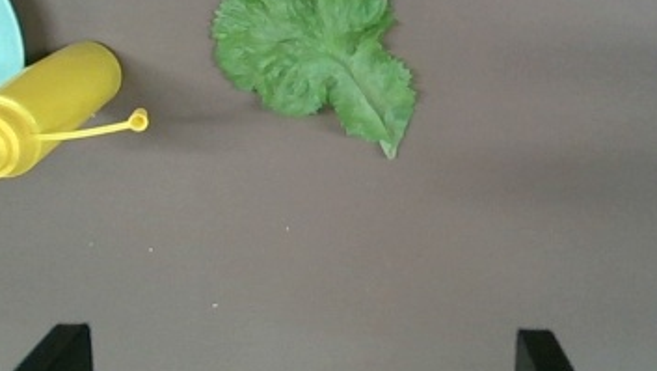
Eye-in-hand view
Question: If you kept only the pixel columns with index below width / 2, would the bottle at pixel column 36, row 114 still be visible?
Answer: yes

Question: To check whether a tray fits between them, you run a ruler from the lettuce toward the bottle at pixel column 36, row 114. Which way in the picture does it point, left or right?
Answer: left

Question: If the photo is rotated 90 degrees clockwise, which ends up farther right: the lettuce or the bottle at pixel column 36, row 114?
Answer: the lettuce

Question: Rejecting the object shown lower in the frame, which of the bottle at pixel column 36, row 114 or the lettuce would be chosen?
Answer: the lettuce

